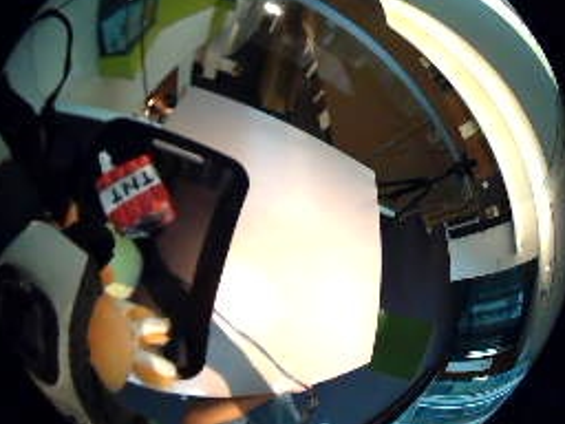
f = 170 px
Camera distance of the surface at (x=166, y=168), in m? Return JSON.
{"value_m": 0.373}
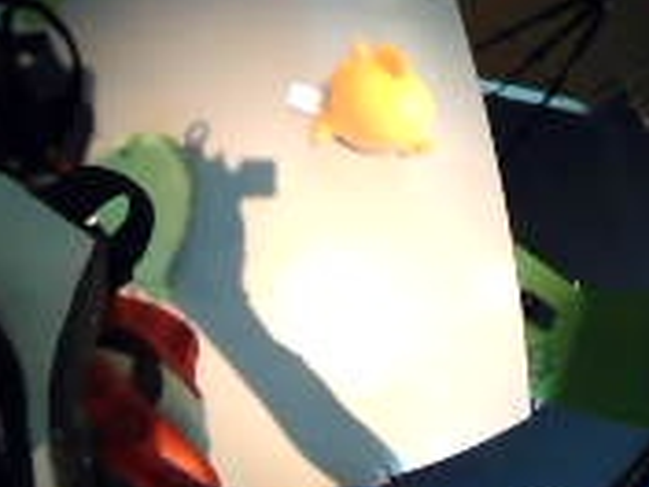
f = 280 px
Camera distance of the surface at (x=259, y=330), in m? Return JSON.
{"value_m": 0.311}
